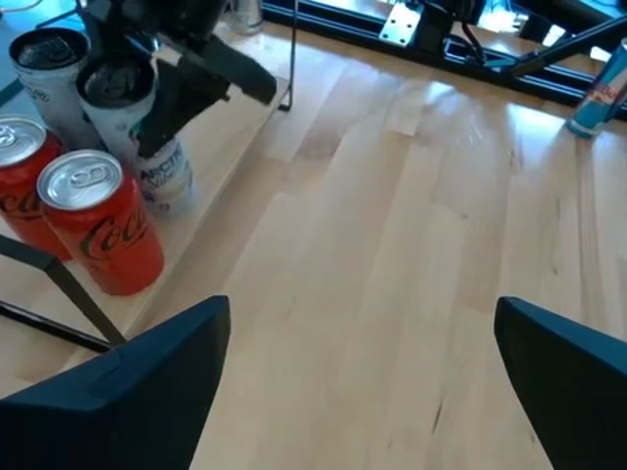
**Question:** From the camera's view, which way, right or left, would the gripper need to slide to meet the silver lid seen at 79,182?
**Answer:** left

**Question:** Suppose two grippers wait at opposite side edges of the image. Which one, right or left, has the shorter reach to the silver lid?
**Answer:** left

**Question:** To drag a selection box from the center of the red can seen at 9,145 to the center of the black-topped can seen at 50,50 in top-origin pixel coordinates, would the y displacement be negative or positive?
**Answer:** negative

